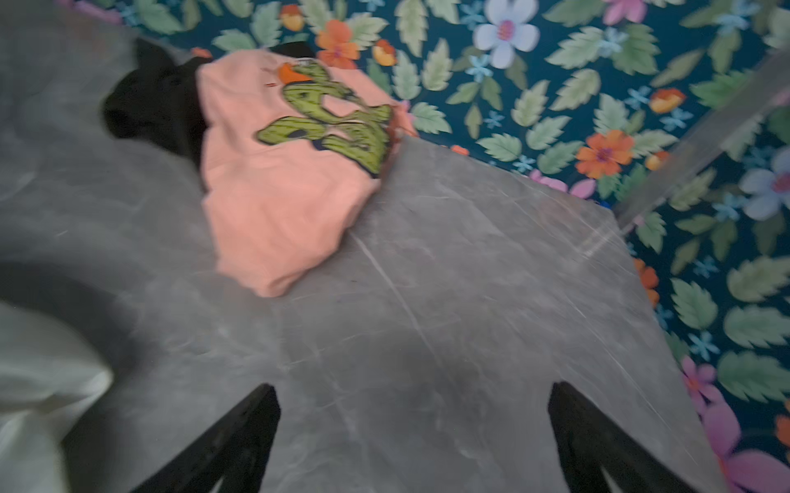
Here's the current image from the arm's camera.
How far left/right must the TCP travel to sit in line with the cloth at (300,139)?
Left by 11.5 centimetres
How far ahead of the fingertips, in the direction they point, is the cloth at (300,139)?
Roughly 24.6 centimetres
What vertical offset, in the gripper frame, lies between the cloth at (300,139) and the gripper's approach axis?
Up by 4.4 centimetres
